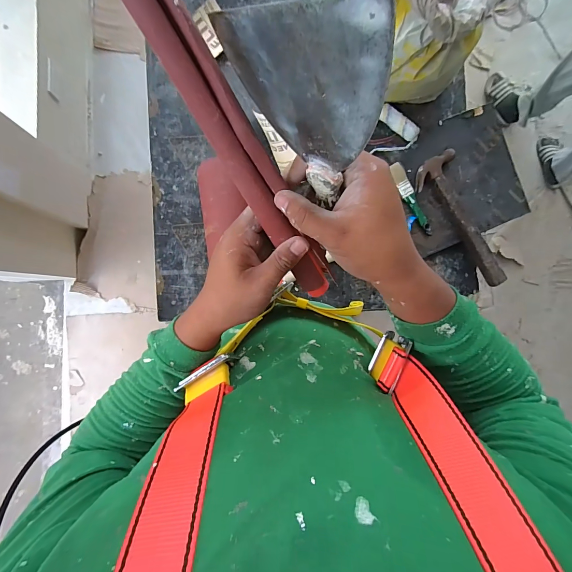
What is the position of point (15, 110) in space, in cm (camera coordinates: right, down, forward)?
(-91.3, -59.2, 103.5)

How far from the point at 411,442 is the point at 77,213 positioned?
1.454 metres

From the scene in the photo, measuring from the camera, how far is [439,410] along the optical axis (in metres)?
0.260

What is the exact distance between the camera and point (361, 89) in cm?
16.4

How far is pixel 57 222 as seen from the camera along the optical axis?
1184mm

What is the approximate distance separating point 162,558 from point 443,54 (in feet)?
2.655

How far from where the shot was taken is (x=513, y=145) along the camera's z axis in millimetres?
1679

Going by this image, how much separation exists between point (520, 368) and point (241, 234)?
0.319 meters

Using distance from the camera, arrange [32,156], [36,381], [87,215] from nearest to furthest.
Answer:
[32,156] → [87,215] → [36,381]

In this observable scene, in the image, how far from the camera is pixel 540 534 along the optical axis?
0.183m

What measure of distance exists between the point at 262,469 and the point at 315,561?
2.46 inches

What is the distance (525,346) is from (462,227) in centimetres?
136.9

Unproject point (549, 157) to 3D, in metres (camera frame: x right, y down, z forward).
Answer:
(1.423, -0.691, 1.654)

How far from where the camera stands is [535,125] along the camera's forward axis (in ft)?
5.497

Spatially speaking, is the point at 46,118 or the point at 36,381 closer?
the point at 46,118

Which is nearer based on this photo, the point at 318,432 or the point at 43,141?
the point at 318,432

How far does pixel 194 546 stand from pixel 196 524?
0.011 m

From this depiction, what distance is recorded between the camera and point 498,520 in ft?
0.619

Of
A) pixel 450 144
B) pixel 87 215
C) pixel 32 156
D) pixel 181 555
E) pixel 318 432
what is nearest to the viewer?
pixel 181 555

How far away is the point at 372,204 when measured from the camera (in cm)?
23.4

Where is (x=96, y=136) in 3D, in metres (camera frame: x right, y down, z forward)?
(-0.854, -0.677, 1.384)

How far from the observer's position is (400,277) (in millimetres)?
256
